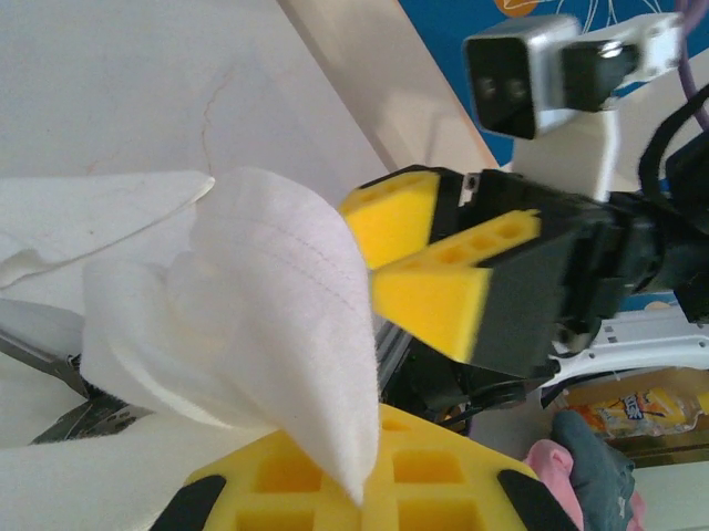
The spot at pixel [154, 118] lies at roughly 37.3 centimeters from the camera.
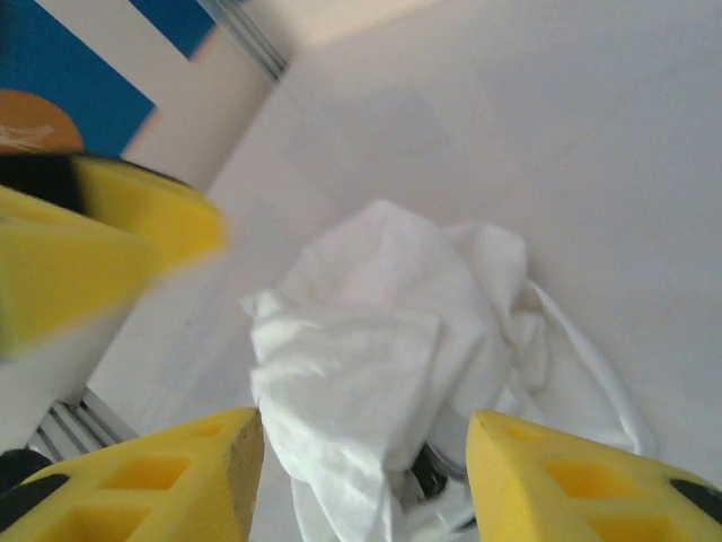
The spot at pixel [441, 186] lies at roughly 43.8 centimeters from the camera.
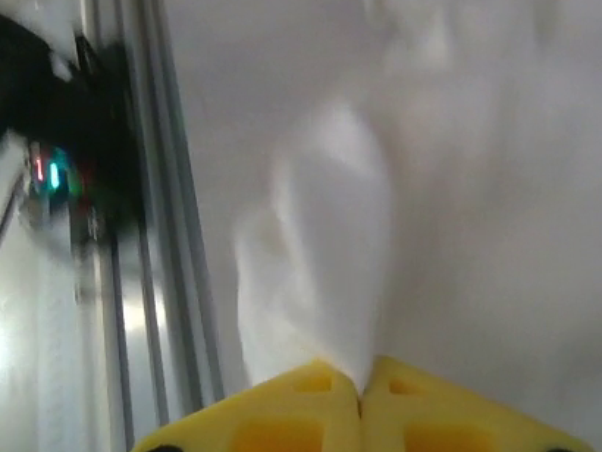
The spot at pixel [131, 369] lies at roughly 38.4 centimeters from the camera.
